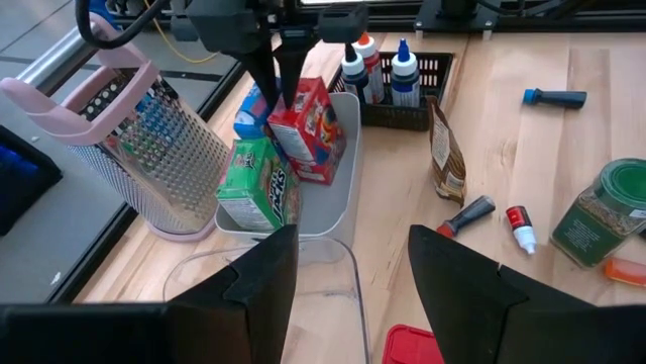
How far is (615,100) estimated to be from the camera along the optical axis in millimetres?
398

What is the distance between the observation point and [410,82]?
1.304 ft

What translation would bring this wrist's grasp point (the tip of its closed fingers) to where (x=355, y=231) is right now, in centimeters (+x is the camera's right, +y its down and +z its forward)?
(2.5, 3.5, 27.4)

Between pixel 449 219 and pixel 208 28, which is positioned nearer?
pixel 208 28

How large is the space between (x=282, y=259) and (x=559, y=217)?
1.177ft

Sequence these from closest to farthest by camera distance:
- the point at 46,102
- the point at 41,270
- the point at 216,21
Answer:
the point at 216,21
the point at 46,102
the point at 41,270

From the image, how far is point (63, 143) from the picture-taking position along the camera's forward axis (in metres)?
0.313

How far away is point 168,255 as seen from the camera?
0.430m

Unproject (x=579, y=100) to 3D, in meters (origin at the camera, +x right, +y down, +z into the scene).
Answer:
(0.312, -0.103, 0.397)

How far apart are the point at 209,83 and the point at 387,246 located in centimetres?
213.8

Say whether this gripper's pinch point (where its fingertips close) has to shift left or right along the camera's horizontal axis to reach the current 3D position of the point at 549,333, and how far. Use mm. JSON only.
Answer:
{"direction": "right", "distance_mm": 23}

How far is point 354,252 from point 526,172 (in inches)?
8.56

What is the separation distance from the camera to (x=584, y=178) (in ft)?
1.156

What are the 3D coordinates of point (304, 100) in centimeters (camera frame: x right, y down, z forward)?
(-2.3, -8.9, 34.7)

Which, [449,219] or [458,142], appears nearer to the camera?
[449,219]

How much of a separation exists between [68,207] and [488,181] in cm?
216.7

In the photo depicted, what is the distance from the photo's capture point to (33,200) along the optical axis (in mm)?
1887

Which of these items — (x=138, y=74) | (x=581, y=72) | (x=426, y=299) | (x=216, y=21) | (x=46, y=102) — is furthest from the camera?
(x=581, y=72)

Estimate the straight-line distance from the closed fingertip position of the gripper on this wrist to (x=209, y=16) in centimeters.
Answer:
20.4

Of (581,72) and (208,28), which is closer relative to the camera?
(208,28)

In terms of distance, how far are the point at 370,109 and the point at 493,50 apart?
0.234 m

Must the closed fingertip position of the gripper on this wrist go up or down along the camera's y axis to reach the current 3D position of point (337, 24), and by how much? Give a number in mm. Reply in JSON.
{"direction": "up", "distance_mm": 145}

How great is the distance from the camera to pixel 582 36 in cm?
47.0

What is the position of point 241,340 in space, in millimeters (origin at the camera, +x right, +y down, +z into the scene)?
(-15, 27, 58)

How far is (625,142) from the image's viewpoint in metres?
0.364

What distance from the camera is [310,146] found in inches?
14.29
